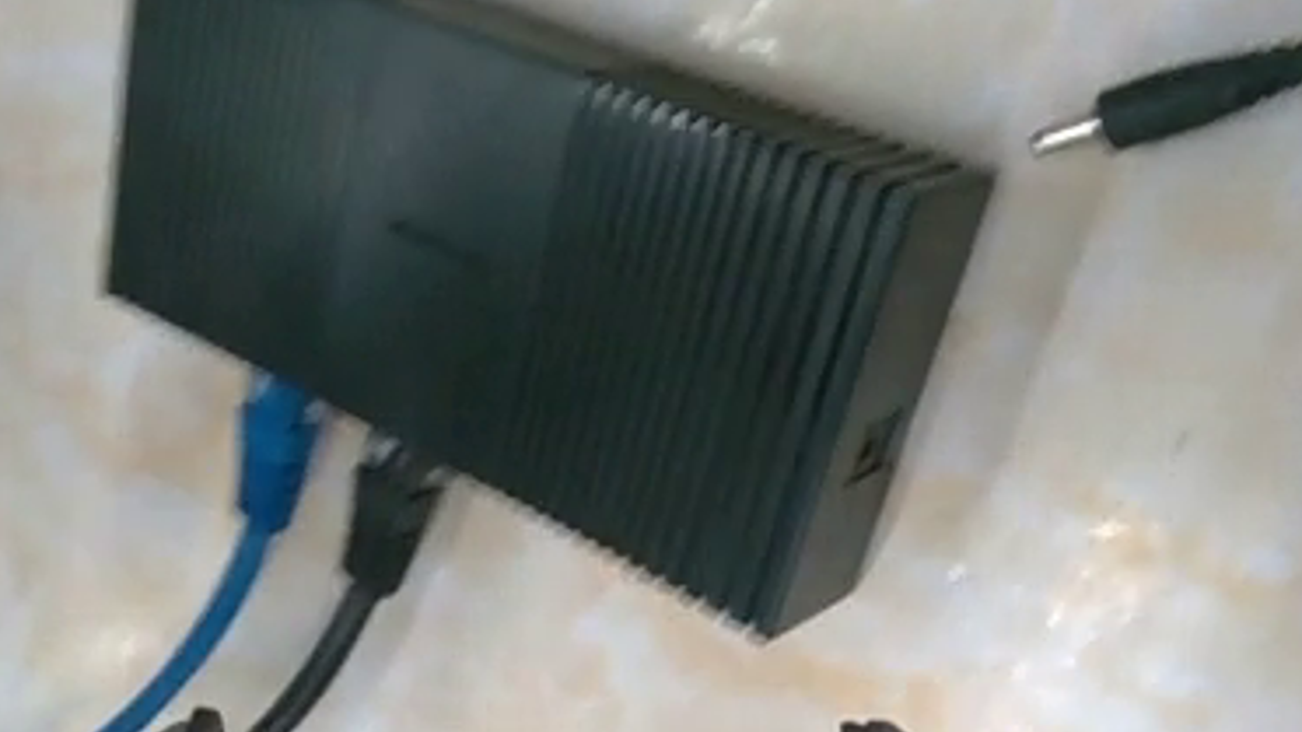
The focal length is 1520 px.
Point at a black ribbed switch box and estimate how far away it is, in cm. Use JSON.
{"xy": [596, 267], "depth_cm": 21.1}
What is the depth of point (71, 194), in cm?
30.7
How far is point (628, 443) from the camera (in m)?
0.215
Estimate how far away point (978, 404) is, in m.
0.213
